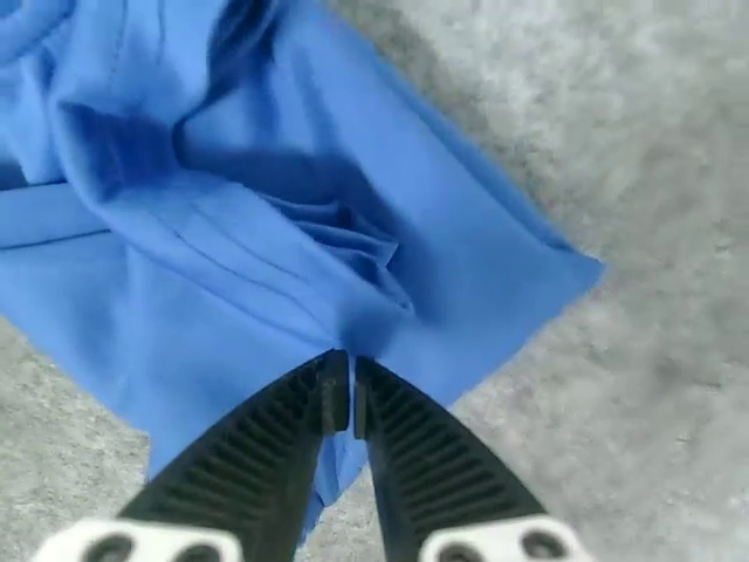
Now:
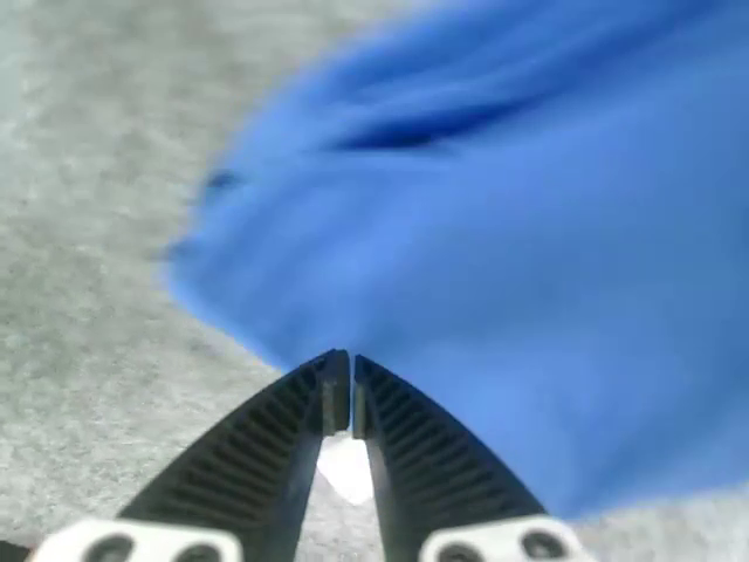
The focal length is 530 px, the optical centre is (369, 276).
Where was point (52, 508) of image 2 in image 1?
out of view
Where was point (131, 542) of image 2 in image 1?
on the gripper
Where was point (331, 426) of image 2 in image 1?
on the gripper
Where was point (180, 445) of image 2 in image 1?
[16, 504]
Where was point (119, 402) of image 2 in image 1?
out of view
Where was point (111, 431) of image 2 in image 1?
out of view
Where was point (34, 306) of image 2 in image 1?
out of view
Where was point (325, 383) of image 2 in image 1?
on the gripper
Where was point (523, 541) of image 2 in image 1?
on the gripper
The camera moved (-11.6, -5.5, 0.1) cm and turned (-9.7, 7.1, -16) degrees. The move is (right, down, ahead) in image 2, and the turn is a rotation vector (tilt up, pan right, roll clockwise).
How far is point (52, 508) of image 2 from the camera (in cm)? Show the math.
Match in image 1: out of view, so can't triangulate
Depth by eye ~ 23.2 cm
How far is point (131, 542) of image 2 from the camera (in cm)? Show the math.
Match in image 1: it moves with the camera, so can't triangulate
Depth by eye ~ 7.1 cm
